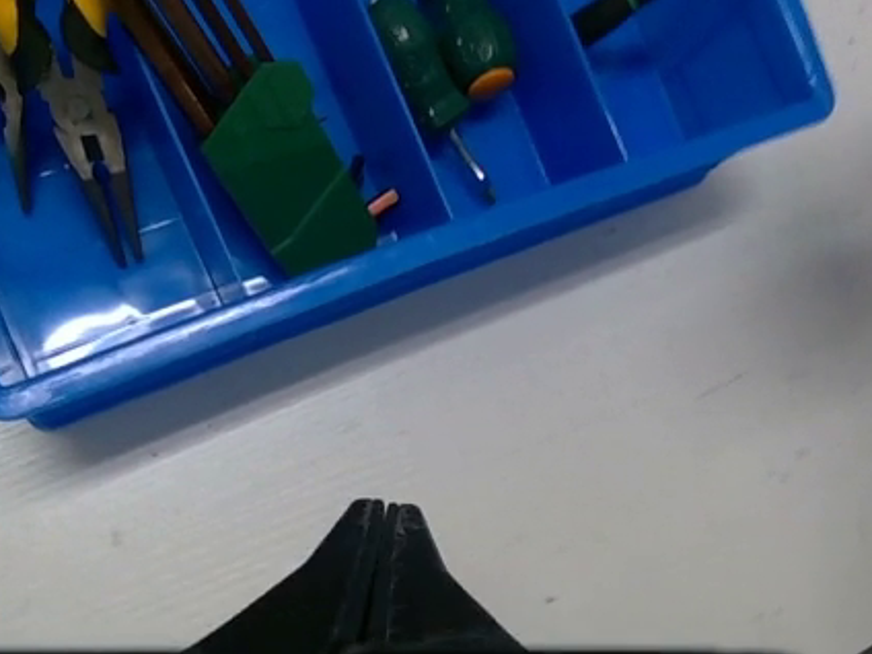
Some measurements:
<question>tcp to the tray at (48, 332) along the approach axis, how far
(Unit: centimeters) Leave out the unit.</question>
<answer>14.3</answer>
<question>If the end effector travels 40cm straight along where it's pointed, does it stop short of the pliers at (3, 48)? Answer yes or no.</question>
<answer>no</answer>
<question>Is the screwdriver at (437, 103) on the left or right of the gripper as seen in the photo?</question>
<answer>right</answer>
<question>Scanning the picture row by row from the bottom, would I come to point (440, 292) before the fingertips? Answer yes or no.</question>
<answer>no</answer>
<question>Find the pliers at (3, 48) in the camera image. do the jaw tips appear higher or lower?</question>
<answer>lower</answer>
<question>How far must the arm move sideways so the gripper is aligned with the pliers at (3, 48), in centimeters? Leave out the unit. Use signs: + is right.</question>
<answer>-13.1</answer>
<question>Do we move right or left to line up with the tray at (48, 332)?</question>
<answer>left</answer>
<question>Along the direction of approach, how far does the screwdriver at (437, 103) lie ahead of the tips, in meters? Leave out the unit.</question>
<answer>0.238</answer>
